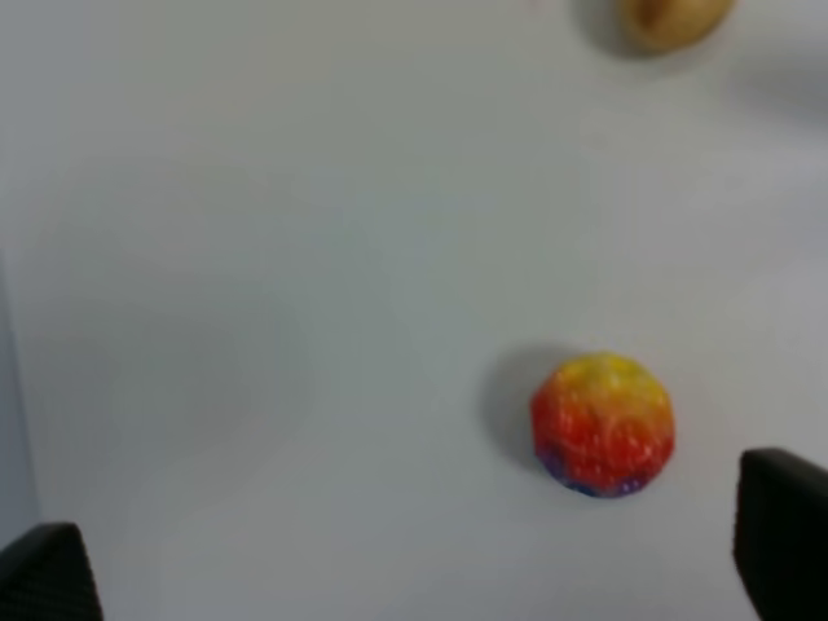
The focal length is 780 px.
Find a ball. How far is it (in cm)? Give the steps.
Pixel: (604, 424)
Endpoints: (548, 375), (656, 474)
Span in pixels = √((656 - 548)² + (474 - 375)²) = 147 px
Real span ≈ 6.6 cm
Depth = focal length · real span / span in pixels = 780 · 6.6 / 147 = 35.0 cm
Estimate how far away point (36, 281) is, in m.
0.502
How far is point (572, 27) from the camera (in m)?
0.434
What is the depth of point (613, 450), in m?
0.354
